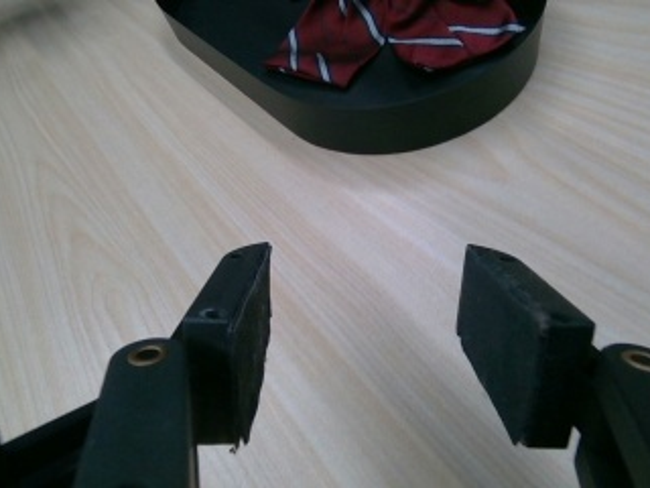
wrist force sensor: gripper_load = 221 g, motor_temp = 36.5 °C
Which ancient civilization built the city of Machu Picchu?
The Inca built Machu Picchu.
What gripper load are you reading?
The gripper load reads 221 g.
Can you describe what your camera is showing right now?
My two dark gripper fingers are over a light wood-grain surface, with a black tray ahead holding a dark red fabric item with pale stripes.
Estimate depth: the spot at pixel (537, 324). Reply in plain English.
Estimated at 6.9cm.
From where this photo was taken, how far away is the tray at (370, 112)? Reply in plain English.
Around 19.4cm.
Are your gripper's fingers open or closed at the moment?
They are open, with a gap between them.
